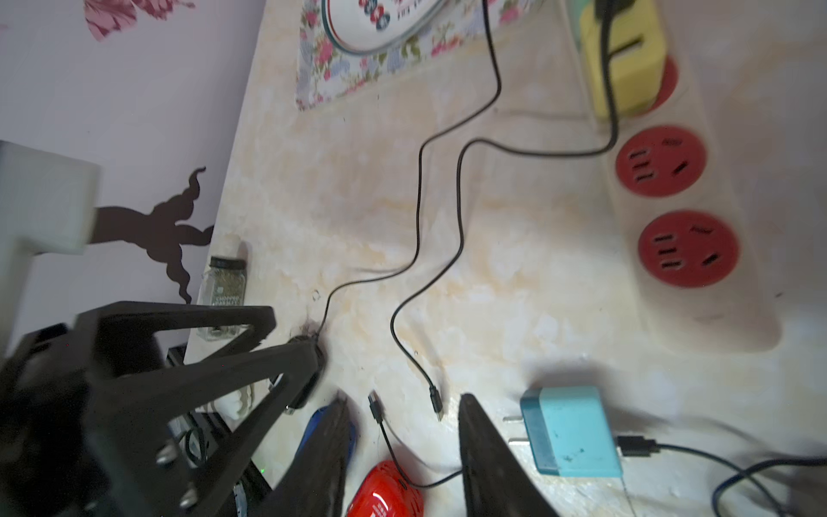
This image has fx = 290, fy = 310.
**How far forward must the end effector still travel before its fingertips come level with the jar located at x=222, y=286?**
About 27.1 cm.

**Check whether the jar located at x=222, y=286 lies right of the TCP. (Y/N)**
N.

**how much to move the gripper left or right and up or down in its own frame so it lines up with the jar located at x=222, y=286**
25.0 cm to the left / 13.3 cm down.

